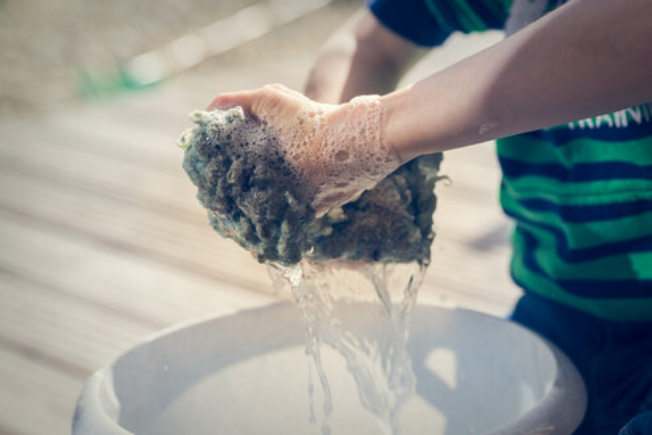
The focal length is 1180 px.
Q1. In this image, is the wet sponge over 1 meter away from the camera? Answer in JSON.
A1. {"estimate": false}

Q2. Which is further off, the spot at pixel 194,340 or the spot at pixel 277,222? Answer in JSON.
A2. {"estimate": "spot at pixel 194,340"}

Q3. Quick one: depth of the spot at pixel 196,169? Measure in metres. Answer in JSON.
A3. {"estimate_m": 0.768}

